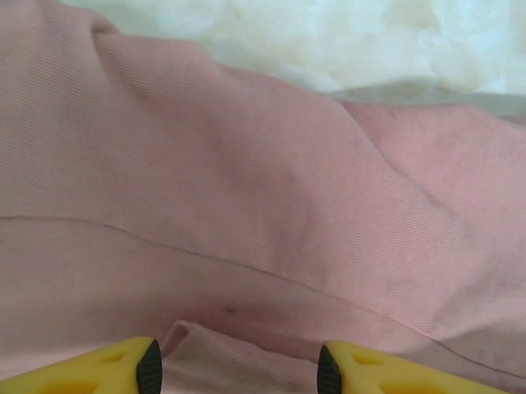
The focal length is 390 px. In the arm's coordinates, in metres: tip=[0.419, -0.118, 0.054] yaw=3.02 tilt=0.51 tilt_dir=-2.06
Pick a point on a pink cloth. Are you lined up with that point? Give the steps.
Pink cloth: pixel (128, 186)
Going straight down, the gripper lands at: (224, 331)
Gap right in the image: about -0.029 m
Gap up in the image: about 0.044 m
Image right, in the arm's axes = (cos(yaw), sin(yaw)) = (cos(3.02), sin(3.02)) = (-0.993, 0.121)
Image up, in the arm's axes = (-sin(yaw), cos(yaw)) = (-0.121, -0.993)
Move = gap right * image right + gap up * image up = -0.029 * (-0.993, 0.121) + 0.044 * (-0.121, -0.993) = (0.023, -0.047) m
New position = tip + move = (0.419, -0.118) + (0.023, -0.047) = (0.442, -0.165) m
Distance to move = sqrt(0.023^2 + (-0.047)^2) = 0.052 m
Lined up (within 0.02 m)? 0.052 >= 0.02, so no
